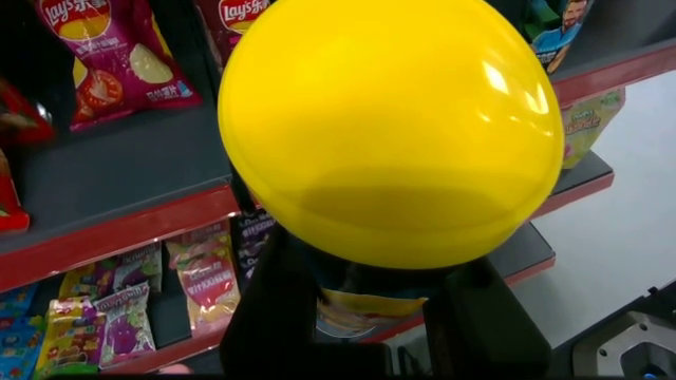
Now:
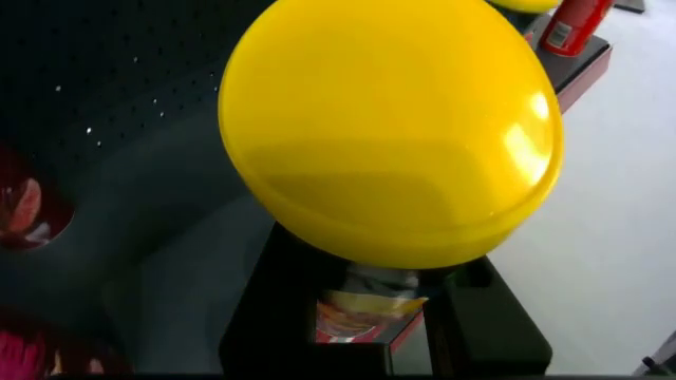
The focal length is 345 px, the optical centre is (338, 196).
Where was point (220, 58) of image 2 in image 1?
out of view
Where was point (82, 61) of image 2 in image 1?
out of view
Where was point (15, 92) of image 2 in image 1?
out of view
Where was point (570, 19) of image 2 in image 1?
out of view
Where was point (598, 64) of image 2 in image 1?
out of view
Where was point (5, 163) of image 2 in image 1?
out of view
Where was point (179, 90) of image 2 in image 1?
out of view
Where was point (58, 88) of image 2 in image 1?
out of view
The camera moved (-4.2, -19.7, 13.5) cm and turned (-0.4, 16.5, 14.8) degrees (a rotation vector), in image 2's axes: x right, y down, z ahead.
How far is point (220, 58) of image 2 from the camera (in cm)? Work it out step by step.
In image 1: out of view, so can't triangulate
Estimated depth ≈ 41.7 cm
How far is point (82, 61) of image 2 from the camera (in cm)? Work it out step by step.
In image 1: out of view, so can't triangulate
Estimated depth ≈ 32.4 cm
